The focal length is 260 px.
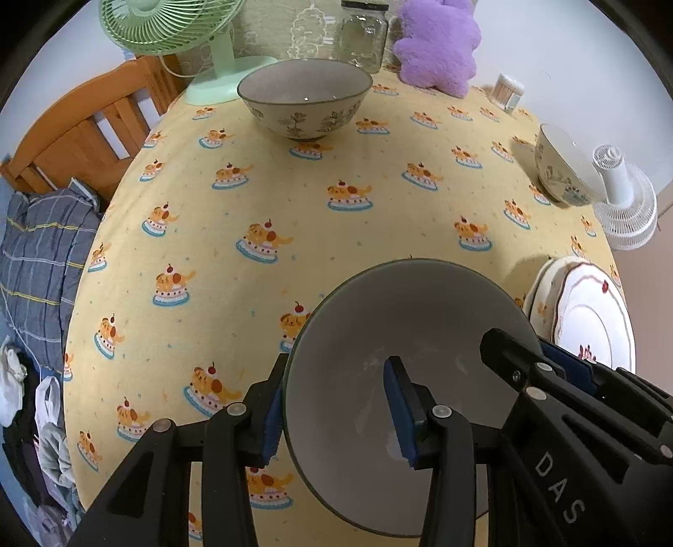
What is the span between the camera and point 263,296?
176mm

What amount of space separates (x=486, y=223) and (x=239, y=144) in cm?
26.6

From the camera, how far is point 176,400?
0.479ft

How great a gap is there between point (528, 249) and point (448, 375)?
174mm

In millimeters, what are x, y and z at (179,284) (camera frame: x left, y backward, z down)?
(125, -175, -8)

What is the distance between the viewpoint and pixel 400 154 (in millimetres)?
235

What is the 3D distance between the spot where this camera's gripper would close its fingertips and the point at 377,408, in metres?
0.037

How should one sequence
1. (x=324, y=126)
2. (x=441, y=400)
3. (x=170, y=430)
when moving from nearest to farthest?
(x=170, y=430) → (x=441, y=400) → (x=324, y=126)

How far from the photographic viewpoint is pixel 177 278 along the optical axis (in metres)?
0.176

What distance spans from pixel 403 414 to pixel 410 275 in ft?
0.216

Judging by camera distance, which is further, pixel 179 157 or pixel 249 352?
pixel 179 157

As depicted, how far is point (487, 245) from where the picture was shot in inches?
8.01

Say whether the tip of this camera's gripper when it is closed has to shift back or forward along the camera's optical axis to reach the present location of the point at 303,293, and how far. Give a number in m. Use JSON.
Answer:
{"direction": "forward", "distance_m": 0.048}

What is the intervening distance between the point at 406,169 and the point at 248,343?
0.690 feet

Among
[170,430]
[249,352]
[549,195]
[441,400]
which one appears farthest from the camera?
[549,195]

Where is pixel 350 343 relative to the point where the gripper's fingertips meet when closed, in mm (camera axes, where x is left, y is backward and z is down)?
(-5, 12, -12)

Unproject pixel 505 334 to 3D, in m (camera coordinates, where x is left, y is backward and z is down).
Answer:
(-0.078, -0.102, 0.019)

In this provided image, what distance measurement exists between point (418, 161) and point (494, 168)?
0.353ft

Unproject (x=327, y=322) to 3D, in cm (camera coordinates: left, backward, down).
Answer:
(0.5, -10.9, 1.2)

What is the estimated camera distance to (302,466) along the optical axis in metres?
0.079

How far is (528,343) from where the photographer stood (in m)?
0.101

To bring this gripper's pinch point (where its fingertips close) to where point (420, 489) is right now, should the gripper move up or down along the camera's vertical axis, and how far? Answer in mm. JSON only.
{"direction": "down", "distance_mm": 67}

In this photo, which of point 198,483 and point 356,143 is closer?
point 198,483

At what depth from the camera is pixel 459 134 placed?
0.261m

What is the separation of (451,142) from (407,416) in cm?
30.8

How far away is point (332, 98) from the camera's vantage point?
21.7 centimetres

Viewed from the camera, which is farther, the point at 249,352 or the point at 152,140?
the point at 152,140
